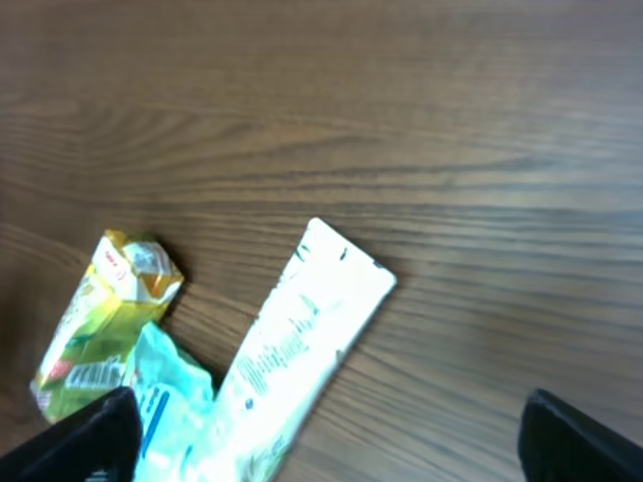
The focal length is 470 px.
Question: Which side of the image would the white plastic tube at column 333, row 287 move toward on its way to the green packet at column 132, row 279, the left or the right?
Answer: Left

Question: Taking the white plastic tube at column 333, row 287 as the starting point, is the pale teal plastic packet at column 170, row 382 up or down in the frame?
Answer: Down

Question: Does the pale teal plastic packet at column 170, row 382 have to shift right or left so it's in the horizontal middle of the photo?
Answer: Right

Question: To put the green packet at column 132, row 279 at the pale teal plastic packet at column 170, row 382, which way in the frame must it move? Answer with up or down.
Answer: Down

Question: Moving the gripper 60 mm ahead, are its fingertips left short of the white plastic tube at column 333, row 287?
Answer: Yes

Question: Is it true that advancing the gripper 400 mm would make its fingertips undershoot the pale teal plastic packet at column 170, row 382?
Answer: No

